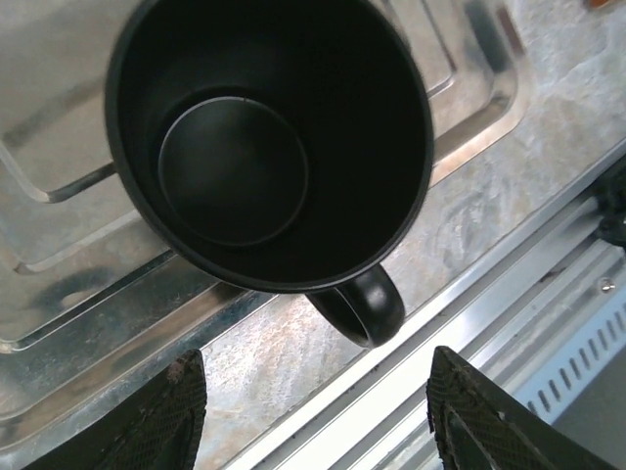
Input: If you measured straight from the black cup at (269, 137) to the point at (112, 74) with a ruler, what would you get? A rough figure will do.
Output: 10 cm
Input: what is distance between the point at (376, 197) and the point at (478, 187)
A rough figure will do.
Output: 14 cm
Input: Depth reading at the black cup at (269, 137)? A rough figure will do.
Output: 17 cm
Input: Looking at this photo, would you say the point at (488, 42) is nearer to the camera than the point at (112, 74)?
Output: Nope
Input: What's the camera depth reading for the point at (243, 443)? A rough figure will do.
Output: 19 cm
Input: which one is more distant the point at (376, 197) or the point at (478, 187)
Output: The point at (478, 187)
